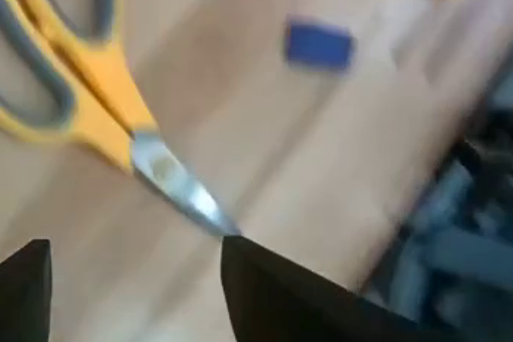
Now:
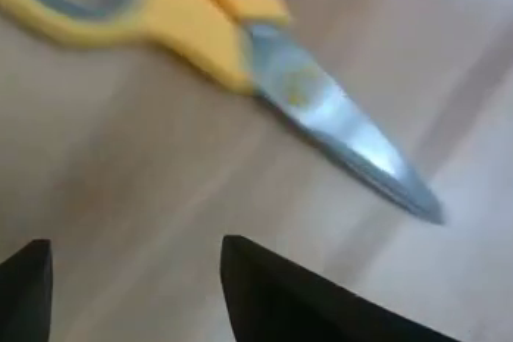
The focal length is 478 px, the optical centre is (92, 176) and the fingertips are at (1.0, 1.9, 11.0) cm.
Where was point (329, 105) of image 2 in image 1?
[179, 175]
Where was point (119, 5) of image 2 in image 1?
[60, 119]
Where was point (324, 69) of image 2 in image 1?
[175, 156]
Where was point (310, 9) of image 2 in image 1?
[171, 121]
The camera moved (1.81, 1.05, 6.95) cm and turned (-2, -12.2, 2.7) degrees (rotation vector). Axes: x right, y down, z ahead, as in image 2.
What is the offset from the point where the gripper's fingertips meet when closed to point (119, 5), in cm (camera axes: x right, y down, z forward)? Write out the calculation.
Match in image 1: (60, 119)
Lens distortion: small
With the camera's turn undone = (60, 119) rotated by (2, 12.2, -2.7) degrees = (159, 101)
Shift in y = 101 - 5 = 96 px
Pixels from centre = 101 - 176 = -75 px
Depth = (focal length * move down - pixels from centre * move ahead) / shift = (478 * 1.05 - (-75) * 6.95) / 96 = (501.9 - (-521.25)) / 96 = 1023.15 / 96 = 10.7 cm
Right of the camera = (x - centre x) * depth / focal length = (119 - 92) * 10.7 / 478 = 0.6 cm
Down from the camera = (y - centre y) * depth / focal length = (5 - 176) * 10.7 / 478 = -3.8 cm
From the fingertips = (right, down, depth) - fingertips = (0.6, -3.8, 10.7) - (1.0, 1.9, 11.0) = (-0.4, -5.7, -0.3) cm
Between the fingers? no
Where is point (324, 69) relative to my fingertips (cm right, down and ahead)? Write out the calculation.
Match in image 1: (175, 156)
Lens distortion: small
With the camera's turn undone = (175, 156) rotated by (2, 12.2, -2.7) degrees = (284, 131)
Shift in y = 131 - 69 = 62 px
Pixels from centre = 131 - 176 = -45 px
Depth = (focal length * move down - pixels from centre * move ahead) / shift = (478 * 1.05 - (-45) * 6.95) / 62 = (501.9 - (-312.75)) / 62 = 814.65 / 62 = 13.1 cm
Right of the camera = (x - centre x) * depth / focal length = (324 - 92) * 13.1 / 478 = 6.4 cm
Down from the camera = (y - centre y) * depth / focal length = (69 - 176) * 13.1 / 478 = -2.9 cm
From the fingertips = (right, down, depth) - fingertips = (6.4, -2.9, 13.1) - (1.0, 1.9, 11.0) = (5.4, -4.8, 2.1) cm
Between the fingers? no
